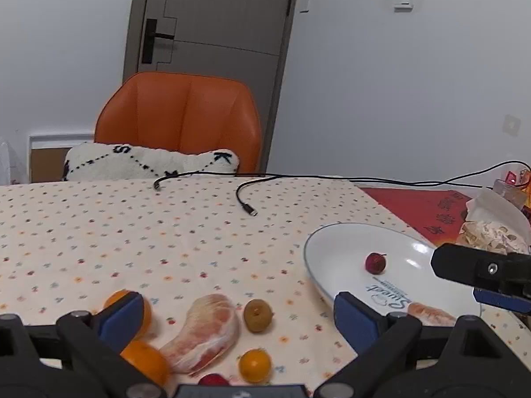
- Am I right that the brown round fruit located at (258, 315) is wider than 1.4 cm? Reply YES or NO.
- YES.
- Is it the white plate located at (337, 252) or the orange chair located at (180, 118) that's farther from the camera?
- The orange chair.
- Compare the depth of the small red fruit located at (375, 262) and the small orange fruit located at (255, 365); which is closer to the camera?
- The small orange fruit.
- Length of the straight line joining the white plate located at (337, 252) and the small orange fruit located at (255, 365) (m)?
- 0.194 m.
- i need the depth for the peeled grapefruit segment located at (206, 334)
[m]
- 0.231 m.
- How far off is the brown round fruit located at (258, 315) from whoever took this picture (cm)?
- 25.7 cm.
